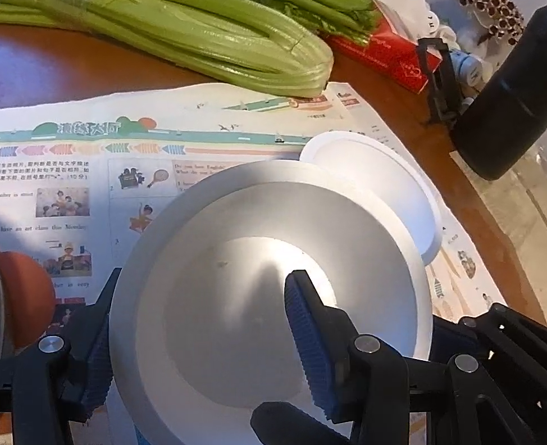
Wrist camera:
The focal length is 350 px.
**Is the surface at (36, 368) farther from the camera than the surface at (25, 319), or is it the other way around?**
the surface at (25, 319)

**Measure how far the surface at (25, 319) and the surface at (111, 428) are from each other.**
6.7 centimetres

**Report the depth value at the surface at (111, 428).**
13.3 centimetres

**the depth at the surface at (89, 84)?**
24.0 centimetres

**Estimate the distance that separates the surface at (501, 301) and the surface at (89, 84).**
43.8 centimetres

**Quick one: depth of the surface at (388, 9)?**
38.6 centimetres

